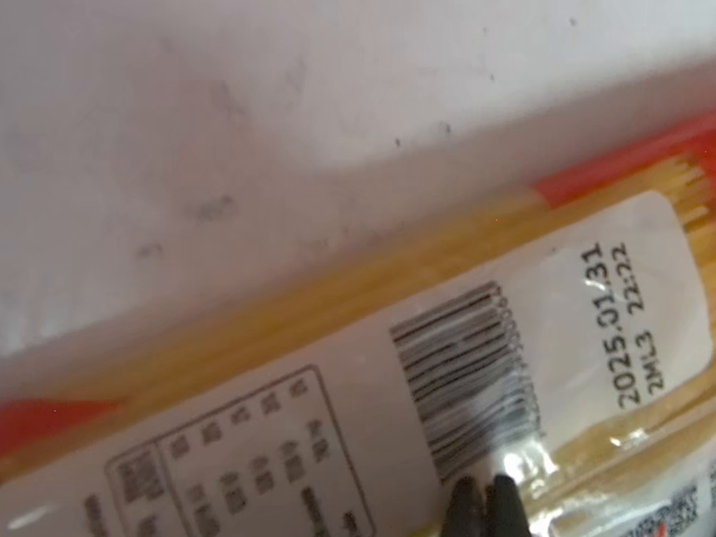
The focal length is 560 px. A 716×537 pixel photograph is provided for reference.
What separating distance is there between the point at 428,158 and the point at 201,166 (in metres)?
0.04

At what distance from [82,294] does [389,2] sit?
0.216ft

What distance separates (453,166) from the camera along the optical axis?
10.5cm

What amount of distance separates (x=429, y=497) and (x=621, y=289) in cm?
4.6

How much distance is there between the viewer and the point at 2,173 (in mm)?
91

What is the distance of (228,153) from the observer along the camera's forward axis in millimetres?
97

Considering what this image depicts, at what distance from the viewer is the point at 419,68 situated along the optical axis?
0.318 feet

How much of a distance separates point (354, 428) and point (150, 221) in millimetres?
45

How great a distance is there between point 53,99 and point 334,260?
4.8 centimetres

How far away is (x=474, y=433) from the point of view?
92mm

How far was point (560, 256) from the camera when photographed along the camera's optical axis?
0.09m

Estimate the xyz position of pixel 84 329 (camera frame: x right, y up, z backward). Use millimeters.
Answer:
(-42, -8, -102)

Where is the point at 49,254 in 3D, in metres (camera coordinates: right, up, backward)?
(-0.045, 0.003, -0.097)

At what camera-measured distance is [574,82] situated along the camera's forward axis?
0.339 ft

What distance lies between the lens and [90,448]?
87 mm

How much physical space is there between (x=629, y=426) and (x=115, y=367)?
8.8 cm

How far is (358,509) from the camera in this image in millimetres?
92

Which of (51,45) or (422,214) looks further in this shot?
(422,214)

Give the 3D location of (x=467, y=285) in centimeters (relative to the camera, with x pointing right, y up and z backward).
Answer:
(1.9, -0.2, -9.1)
